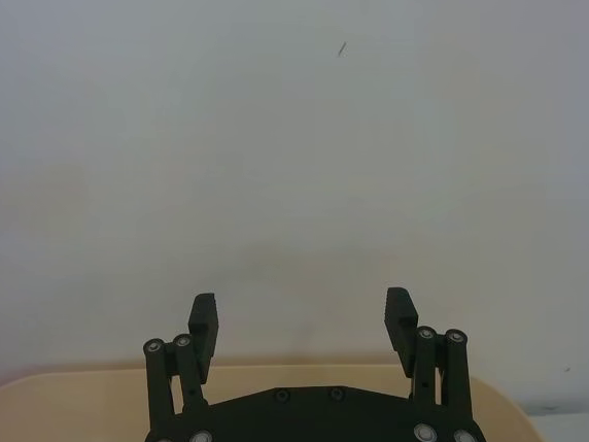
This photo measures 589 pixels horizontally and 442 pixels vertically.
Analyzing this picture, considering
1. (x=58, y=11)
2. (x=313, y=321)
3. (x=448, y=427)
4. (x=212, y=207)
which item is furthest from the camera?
(x=313, y=321)

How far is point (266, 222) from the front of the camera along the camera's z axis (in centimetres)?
20.4

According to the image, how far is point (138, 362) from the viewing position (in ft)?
0.855

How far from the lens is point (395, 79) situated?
16.6 centimetres

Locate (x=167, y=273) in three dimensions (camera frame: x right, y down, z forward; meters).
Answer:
(-0.070, 0.029, 0.221)

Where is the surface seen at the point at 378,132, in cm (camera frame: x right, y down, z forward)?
(3.7, -3.9, 17.8)

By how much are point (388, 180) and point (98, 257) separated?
155 mm

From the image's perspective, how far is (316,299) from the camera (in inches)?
9.23

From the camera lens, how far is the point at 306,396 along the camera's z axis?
0.379ft

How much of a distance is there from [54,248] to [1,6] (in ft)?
0.377

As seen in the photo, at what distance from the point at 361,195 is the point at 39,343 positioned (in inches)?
8.61

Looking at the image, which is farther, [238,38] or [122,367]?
[122,367]

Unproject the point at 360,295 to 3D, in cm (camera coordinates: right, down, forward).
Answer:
(3.8, 4.2, 23.3)

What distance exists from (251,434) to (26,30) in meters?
0.167

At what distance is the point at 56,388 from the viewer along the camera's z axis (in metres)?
0.238

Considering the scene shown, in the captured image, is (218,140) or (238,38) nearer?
(238,38)

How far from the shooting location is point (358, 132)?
178 millimetres

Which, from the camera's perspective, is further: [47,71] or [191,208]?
[191,208]

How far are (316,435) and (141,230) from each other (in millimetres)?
142

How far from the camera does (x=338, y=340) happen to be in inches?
10.02

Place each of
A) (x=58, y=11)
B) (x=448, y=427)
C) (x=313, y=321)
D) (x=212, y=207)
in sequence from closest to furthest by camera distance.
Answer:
1. (x=448, y=427)
2. (x=58, y=11)
3. (x=212, y=207)
4. (x=313, y=321)

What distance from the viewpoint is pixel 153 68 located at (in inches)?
6.37

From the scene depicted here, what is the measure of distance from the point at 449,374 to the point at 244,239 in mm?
116
